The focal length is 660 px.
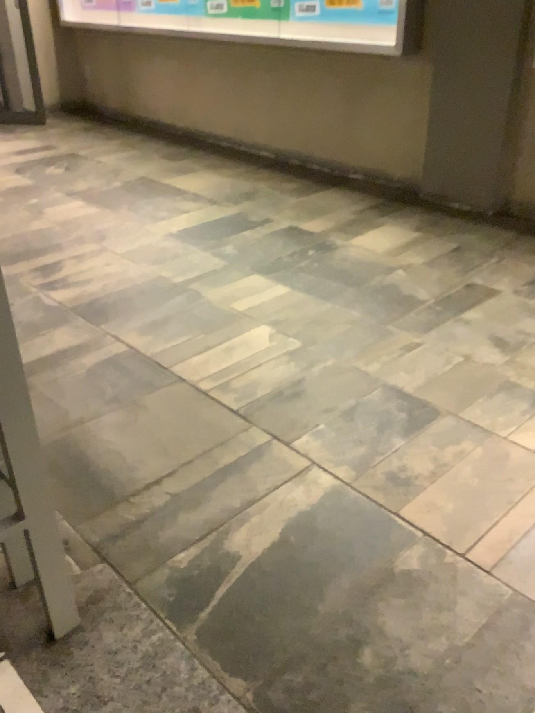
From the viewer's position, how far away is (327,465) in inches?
68.8

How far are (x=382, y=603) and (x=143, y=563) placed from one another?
1.71 feet

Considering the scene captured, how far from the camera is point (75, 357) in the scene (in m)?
2.25

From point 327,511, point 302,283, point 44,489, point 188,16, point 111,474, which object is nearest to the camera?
point 44,489

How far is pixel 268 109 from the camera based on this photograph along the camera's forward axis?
4532mm

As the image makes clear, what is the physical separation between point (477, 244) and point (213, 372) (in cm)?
163

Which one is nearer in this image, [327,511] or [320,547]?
[320,547]

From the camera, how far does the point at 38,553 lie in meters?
1.23

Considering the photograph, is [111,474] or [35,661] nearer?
[35,661]

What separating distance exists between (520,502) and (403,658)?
548mm

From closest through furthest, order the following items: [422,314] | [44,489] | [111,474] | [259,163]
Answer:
1. [44,489]
2. [111,474]
3. [422,314]
4. [259,163]

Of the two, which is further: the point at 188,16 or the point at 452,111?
the point at 188,16

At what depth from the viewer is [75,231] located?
3.32 m

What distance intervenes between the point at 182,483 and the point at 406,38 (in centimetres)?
291

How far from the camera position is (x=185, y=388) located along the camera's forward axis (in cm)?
208

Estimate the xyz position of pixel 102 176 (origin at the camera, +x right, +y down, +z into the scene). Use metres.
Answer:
(-1.06, -1.16, 4.20)

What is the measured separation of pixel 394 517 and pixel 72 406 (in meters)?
1.01

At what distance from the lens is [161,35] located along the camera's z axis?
16.2 ft

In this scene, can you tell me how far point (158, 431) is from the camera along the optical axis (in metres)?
1.88

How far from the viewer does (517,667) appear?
1241 millimetres

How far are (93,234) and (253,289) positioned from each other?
3.47 ft

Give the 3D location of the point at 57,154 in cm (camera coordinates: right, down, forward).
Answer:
(-152, -145, 469)

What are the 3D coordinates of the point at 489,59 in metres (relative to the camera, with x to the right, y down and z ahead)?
(1.09, -1.45, 3.21)
